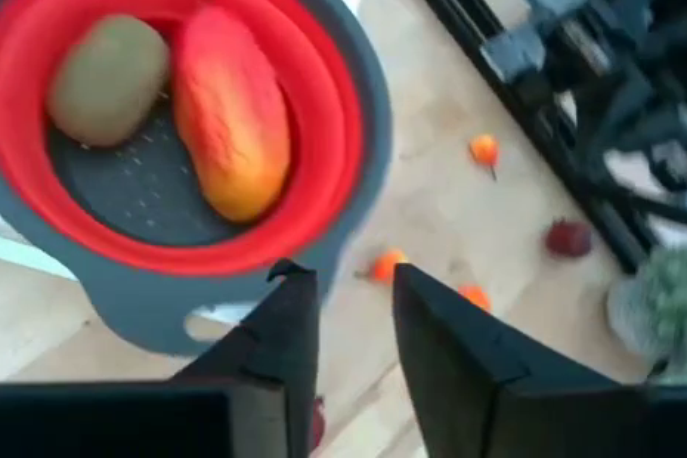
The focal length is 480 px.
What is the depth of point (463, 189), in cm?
55.2
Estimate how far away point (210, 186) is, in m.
0.255
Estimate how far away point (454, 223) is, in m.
0.531
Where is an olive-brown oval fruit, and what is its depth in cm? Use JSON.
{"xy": [113, 73], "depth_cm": 23.6}
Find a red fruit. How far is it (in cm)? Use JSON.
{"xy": [568, 241], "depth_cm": 55.1}
